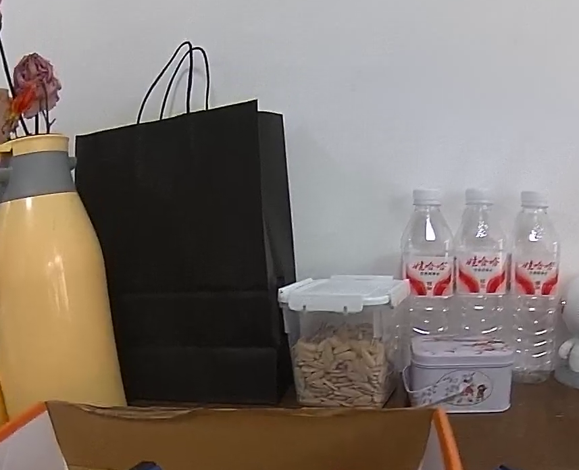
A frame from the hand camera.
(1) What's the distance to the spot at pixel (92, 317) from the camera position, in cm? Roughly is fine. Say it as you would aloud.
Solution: forty-eight centimetres
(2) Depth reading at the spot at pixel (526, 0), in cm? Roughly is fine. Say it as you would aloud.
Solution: fifty-five centimetres
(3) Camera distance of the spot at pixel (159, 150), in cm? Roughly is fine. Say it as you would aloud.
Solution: fifty-six centimetres
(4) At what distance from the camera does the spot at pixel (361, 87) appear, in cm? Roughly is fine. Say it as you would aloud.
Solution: sixty-one centimetres
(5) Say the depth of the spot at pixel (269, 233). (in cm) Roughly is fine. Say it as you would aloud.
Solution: fifty-three centimetres
